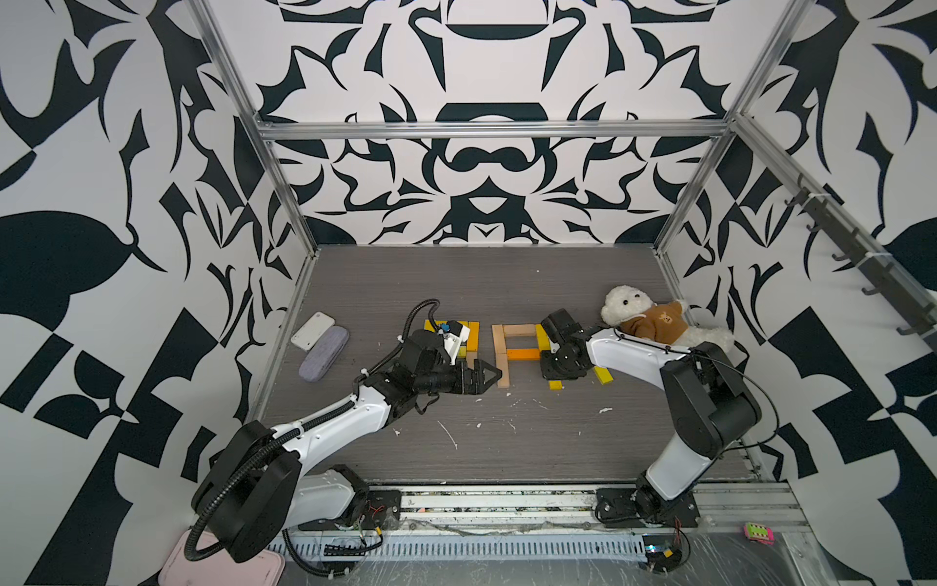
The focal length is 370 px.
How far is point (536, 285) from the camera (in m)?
1.159
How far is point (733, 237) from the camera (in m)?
0.968
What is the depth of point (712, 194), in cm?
104.8
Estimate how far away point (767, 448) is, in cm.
85.0
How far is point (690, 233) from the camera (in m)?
1.143
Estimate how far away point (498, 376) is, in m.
0.758
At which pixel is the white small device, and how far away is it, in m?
(308, 336), 0.986 m
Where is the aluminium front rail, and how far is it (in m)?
(779, 505), 0.781 m
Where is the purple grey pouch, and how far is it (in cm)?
(317, 361), 93.4 cm
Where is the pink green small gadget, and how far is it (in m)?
(759, 532), 0.708 m
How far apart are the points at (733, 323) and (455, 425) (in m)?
0.750
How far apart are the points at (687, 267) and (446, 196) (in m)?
0.774
